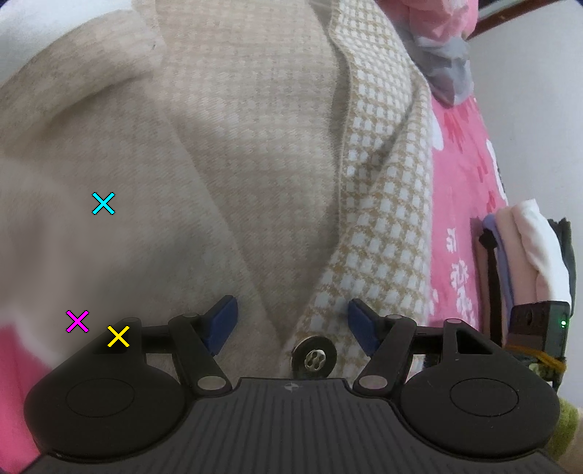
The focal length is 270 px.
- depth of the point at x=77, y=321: 10.6 centimeters
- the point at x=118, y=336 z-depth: 7.9 centimeters
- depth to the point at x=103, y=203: 12.2 centimeters
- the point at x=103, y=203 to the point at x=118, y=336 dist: 8.2 centimeters
